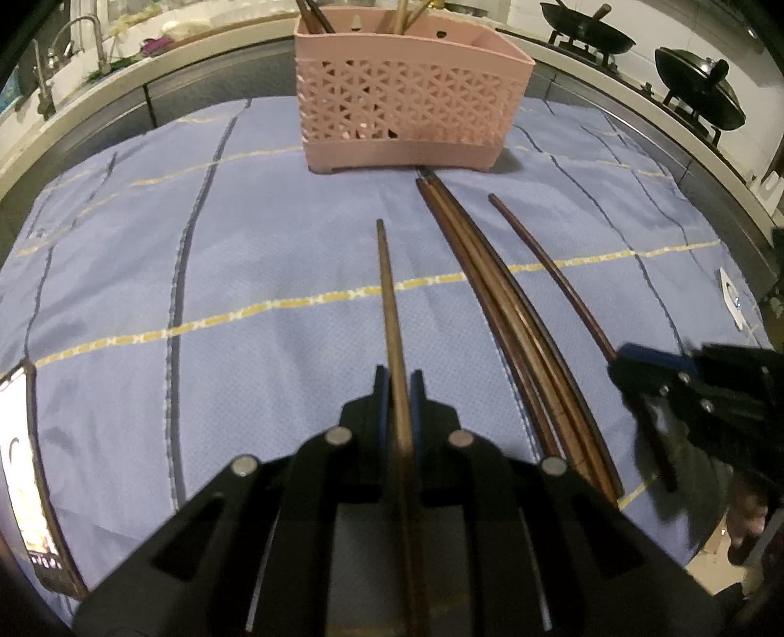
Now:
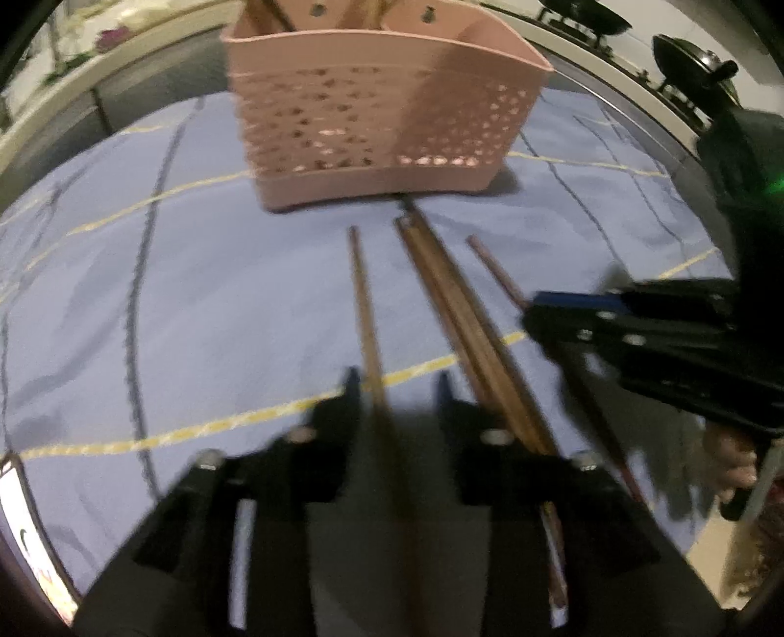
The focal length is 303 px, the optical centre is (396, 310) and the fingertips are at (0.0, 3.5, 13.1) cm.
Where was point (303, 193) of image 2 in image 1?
[344, 158]
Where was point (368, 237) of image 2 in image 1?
[394, 191]
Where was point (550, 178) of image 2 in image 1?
[551, 166]
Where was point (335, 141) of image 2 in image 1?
[370, 116]
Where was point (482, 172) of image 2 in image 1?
[487, 150]
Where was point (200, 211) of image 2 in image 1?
[254, 171]
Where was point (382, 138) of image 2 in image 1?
[406, 117]
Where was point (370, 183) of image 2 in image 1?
[397, 154]
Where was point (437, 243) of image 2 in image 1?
[451, 197]
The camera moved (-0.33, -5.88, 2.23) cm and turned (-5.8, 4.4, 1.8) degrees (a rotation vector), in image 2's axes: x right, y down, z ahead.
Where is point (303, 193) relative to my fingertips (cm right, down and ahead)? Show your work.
In image 1: (344, 158)
Lens distortion: too large to triangulate
Depth by eye ≈ 15.3 cm
Right of the camera ≈ -5.2 cm
Down from the camera ≈ -6.5 cm
From the fingertips = (right, down, depth) − fingertips = (-5.2, -6.5, 15.3) − (0.0, 3.5, 13.1) = (-5.2, -10.0, 2.2) cm
Is that point where the fingertips would close? no
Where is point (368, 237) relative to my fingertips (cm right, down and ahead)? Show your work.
In image 1: (394, 191)
Lens distortion: too large to triangulate
Depth by eye ≈ 16.1 cm
Right of the camera = (x − centre x) × depth / focal length = (368 − 396) × 16.1 / 303 = -1.5 cm
Down from the camera = (y − centre y) × depth / focal length = (237 − 310) × 16.1 / 303 = -3.9 cm
From the fingertips = (right, down, depth) − fingertips = (-1.5, -3.9, 16.1) − (0.0, 3.5, 13.1) = (-1.5, -7.4, 3.0) cm
Is that point where the fingertips would close? no
